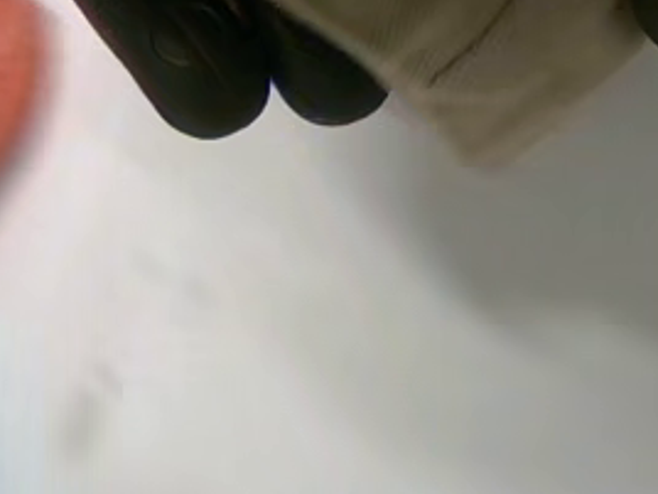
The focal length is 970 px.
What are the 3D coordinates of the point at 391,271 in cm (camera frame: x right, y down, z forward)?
(1.5, 0.5, 22.3)

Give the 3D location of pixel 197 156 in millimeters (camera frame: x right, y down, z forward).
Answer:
(-34, -25, 261)

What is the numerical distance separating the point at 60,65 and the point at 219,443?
0.426 ft

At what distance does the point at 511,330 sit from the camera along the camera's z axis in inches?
8.06

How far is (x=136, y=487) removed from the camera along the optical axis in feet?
0.830

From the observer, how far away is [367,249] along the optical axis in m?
0.228

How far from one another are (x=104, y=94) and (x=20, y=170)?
0.116 ft

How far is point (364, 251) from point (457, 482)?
0.056m

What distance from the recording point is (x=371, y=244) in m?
0.227

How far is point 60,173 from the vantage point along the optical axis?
288mm

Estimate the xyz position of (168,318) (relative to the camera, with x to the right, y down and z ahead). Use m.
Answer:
(-0.040, 0.018, 0.257)

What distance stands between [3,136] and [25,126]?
0.011 m

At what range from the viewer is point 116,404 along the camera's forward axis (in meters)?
0.261

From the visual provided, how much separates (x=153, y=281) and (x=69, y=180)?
0.047 m

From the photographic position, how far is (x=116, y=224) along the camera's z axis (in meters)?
0.273

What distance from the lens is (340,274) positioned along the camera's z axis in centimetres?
23.1

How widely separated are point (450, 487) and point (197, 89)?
4.63 inches

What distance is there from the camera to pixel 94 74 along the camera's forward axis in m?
0.290
